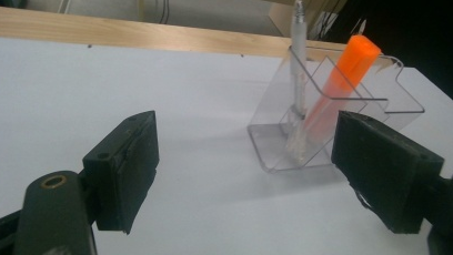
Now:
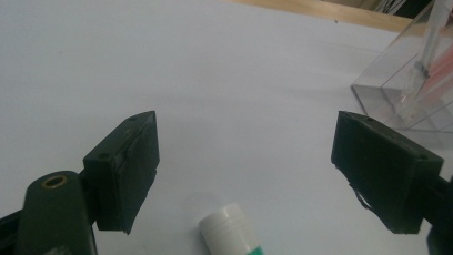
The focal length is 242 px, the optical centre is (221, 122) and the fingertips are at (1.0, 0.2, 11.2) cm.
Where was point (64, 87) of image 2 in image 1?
out of view
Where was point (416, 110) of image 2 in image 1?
[304, 149]
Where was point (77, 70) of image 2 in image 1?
out of view
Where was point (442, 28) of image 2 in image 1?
[303, 74]
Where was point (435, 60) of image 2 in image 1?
[306, 102]
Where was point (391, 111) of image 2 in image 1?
[283, 151]
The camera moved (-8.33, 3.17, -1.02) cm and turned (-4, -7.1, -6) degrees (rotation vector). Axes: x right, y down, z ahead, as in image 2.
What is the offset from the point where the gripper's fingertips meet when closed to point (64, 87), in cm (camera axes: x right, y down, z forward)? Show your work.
Match in image 1: out of view, so can't triangulate
Depth ≈ 18.0 cm
Right of the camera = (x - centre x) × depth / focal length = (64 - 221) × 18.0 / 242 = -11.7 cm
Down from the camera = (y - centre y) × depth / focal length = (87 - 122) × 18.0 / 242 = -2.6 cm
Offset = (right, down, depth) - fingertips = (-11.7, -2.6, 18.0) - (1.0, 0.2, 11.2) = (-12.7, -2.8, 6.8) cm
If I closed now, would that point be between the fingertips? no
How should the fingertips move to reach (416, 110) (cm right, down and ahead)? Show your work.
Match in image 1: (304, 149)
Lens distortion: small
Corrected for the turn = (304, 149) rotated by (4, 7.1, 6) degrees = (336, 143)
Disparity in x = 336 - 416 = -80 px
Pixels from centre = 336 - 221 = 115 px
Depth = (focal length × move right - pixels from centre × move ahead) / disparity = (242 × (-8.33) - 115 × (-1.02)) / (-80) = (-2015.86 - (-117.3)) / (-80) = -1898.56 / (-80) = 23.7 cm
Right of the camera ≈ 19.4 cm
Down from the camera ≈ -1.2 cm
Offset = (right, down, depth) - fingertips = (19.4, -1.2, 23.7) - (1.0, 0.2, 11.2) = (18.4, -1.4, 12.5) cm
If I closed now, would that point be between the fingertips? no
